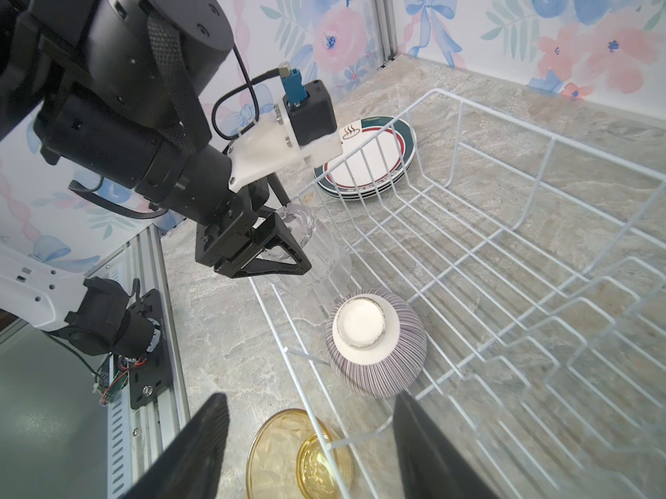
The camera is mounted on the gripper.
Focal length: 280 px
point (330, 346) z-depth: 298 mm
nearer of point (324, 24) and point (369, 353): point (369, 353)
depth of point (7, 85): 119 mm
